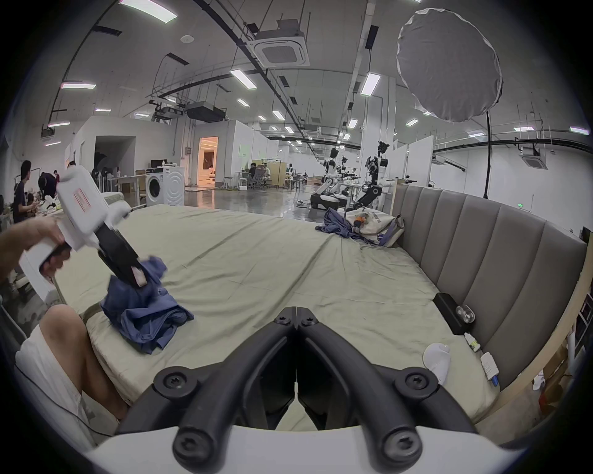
What's the camera's distance to the point at <420, 156> (feet)? A rough figure will do.
Answer:
7
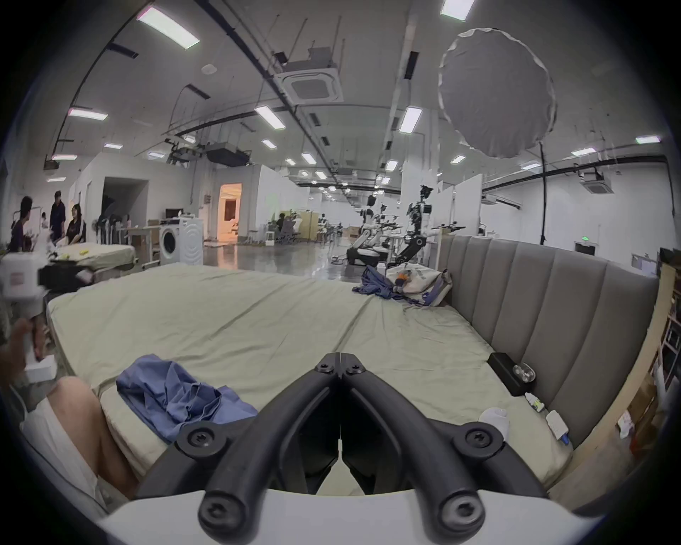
What's the camera's distance to the point at <373, 142> (feet)? A rough figure will do.
Answer:
22
